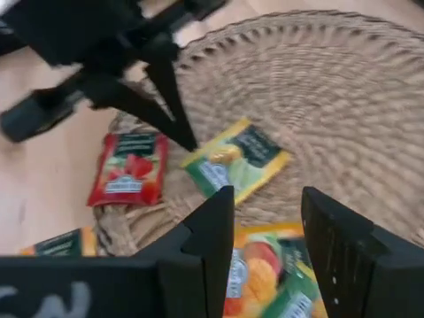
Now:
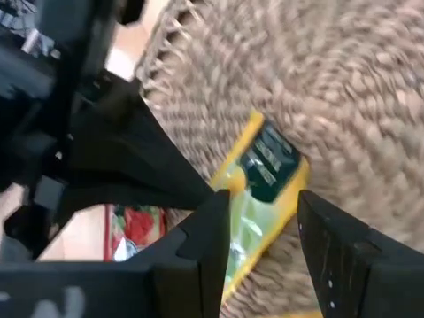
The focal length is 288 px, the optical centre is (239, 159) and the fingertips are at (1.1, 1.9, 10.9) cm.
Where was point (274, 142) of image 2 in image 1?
[261, 141]
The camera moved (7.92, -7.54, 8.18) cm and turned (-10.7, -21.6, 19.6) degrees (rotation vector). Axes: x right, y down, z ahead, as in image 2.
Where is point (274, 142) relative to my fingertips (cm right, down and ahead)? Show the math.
Match in image 1: (261, 141)
Lens distortion: small
Corrected for the turn = (261, 141) rotated by (10.7, 21.6, -19.6) degrees = (361, 54)
Disparity in y = 54 − 142 = -88 px
Pixels from centre = 54 − 159 = -105 px
Depth = (focal length × move down − pixels from centre × move ahead) / disparity = (288 × (-7.54) − (-105) × 8.18) / (-88) = (-2171.52 − (-858.9)) / (-88) = -1312.62 / (-88) = 14.9 cm
Right of the camera = (x − centre x) × depth / focal length = (274 − 239) × 14.9 / 288 = 1.8 cm
Down from the camera = (y − centre y) × depth / focal length = (142 − 159) × 14.9 / 288 = -0.9 cm
From the fingertips = (right, down, depth) − fingertips = (1.8, -0.9, 14.9) − (1.1, 1.9, 10.9) = (0.7, -2.8, 4.0) cm
Would closing now pinch that exact spot? no
